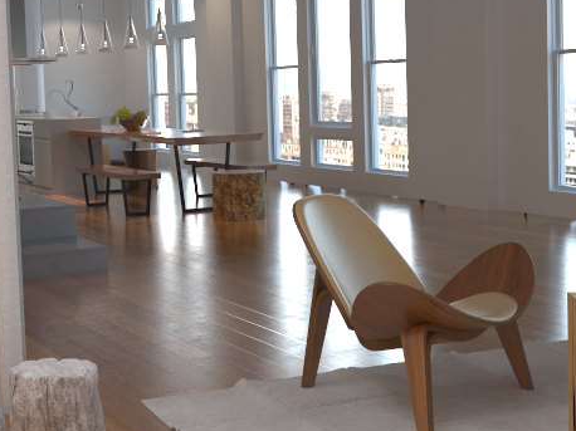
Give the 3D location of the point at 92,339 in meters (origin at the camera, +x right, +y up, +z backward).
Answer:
(-0.91, -0.58, -5.16)

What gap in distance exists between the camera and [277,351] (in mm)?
4867

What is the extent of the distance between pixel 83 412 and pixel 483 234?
17.7 feet

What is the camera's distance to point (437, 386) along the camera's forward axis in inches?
167

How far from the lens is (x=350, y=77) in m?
11.7

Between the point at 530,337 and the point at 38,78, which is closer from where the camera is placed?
the point at 530,337

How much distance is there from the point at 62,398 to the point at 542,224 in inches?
240

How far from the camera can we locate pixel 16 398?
327 cm

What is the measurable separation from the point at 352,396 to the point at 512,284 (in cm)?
70

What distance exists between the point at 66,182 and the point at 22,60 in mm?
2387

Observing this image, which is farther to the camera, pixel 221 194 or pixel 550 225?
pixel 221 194

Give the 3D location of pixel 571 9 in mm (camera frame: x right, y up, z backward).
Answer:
(2252, 1643, -8943)

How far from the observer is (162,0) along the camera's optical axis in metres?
15.8

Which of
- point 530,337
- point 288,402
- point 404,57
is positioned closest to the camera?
point 288,402

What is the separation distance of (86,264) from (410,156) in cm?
458

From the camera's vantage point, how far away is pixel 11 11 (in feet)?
45.8

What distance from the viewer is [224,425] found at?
380cm

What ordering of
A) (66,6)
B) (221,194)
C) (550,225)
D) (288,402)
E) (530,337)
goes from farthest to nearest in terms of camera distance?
1. (66,6)
2. (221,194)
3. (550,225)
4. (530,337)
5. (288,402)

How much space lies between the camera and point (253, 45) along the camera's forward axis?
43.8 ft

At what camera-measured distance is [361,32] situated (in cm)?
1133

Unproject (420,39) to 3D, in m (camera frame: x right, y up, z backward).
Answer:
(1.24, 1.65, -10.49)

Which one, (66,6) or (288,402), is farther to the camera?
(66,6)

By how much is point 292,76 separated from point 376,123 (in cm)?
176
